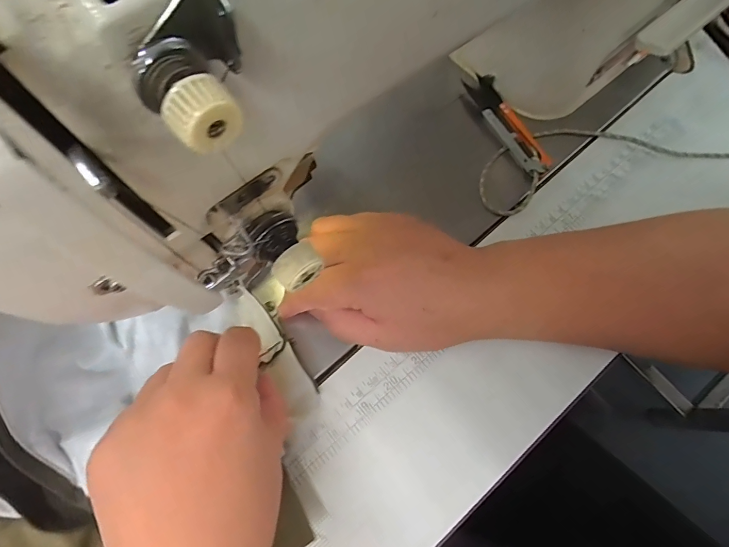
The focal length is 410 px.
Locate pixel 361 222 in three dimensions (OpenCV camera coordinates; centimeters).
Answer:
(-0.2, -3.1, 25.2)

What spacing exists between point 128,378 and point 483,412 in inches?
9.35

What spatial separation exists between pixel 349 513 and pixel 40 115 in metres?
0.252

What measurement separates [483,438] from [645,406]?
79.1 centimetres

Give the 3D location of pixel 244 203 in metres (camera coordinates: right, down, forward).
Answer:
(-0.045, -0.026, 0.151)

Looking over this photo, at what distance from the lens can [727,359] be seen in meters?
0.229

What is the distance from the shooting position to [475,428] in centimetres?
27.2

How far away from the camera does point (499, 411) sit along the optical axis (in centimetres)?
27.2

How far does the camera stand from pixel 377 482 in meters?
0.256

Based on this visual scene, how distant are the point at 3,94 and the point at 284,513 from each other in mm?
223

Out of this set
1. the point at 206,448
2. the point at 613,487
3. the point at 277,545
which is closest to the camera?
the point at 206,448

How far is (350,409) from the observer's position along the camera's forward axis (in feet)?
0.876

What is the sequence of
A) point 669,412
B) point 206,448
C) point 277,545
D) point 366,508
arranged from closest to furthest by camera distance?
point 206,448
point 277,545
point 366,508
point 669,412

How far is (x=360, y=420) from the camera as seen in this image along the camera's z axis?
0.869ft

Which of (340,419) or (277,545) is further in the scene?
(340,419)

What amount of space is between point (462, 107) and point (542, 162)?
0.085 meters

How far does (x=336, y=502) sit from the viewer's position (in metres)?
0.252

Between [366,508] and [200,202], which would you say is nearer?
[200,202]

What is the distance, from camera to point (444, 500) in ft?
0.872

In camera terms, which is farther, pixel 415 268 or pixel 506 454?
pixel 506 454

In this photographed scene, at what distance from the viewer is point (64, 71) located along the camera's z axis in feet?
0.282

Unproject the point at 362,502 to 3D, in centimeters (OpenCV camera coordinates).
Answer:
(-0.1, 14.2, 25.3)

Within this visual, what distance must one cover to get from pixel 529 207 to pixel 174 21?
272 millimetres
